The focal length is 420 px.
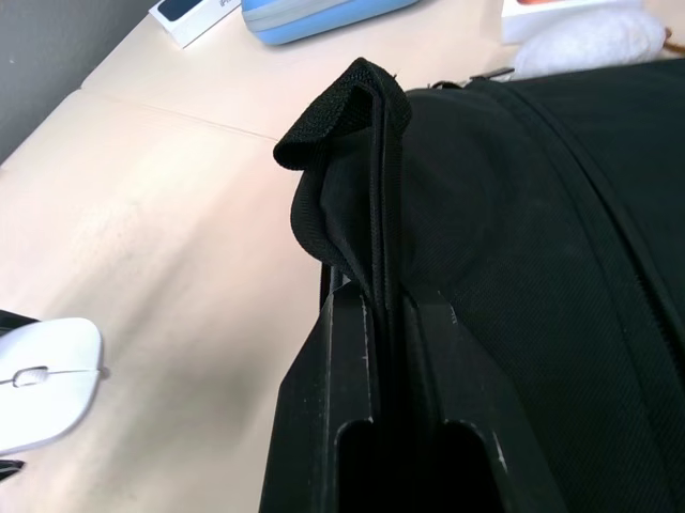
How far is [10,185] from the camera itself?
48.9 cm

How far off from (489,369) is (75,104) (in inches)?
25.56

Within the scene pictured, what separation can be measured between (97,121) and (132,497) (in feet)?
1.427

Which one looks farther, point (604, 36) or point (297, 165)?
point (604, 36)

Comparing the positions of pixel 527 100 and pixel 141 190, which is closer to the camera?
pixel 527 100

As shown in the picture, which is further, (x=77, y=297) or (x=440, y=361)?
(x=77, y=297)

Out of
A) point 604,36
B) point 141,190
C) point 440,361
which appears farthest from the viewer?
point 141,190

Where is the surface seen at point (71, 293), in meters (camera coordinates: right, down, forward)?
(-0.228, 0.031, 0.348)

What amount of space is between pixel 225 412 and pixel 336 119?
0.658 ft

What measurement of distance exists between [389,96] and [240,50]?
437 millimetres

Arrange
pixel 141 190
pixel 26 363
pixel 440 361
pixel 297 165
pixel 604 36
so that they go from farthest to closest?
pixel 141 190, pixel 604 36, pixel 26 363, pixel 297 165, pixel 440 361

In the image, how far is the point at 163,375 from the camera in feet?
0.898

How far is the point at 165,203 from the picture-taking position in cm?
36.8

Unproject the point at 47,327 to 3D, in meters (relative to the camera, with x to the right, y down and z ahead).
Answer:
(-0.130, 0.031, 0.183)

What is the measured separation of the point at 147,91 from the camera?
19.46 inches

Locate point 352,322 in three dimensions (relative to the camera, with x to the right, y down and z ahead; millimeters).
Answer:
(2, 11, 72)

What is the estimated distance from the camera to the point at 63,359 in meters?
0.169

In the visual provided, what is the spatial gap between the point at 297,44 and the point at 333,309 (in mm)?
425

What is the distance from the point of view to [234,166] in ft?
1.190

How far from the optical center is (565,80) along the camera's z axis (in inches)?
9.18

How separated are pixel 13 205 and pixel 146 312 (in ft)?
0.950

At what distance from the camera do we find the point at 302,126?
0.110 meters

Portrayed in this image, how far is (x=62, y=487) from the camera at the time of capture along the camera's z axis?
25.6 cm
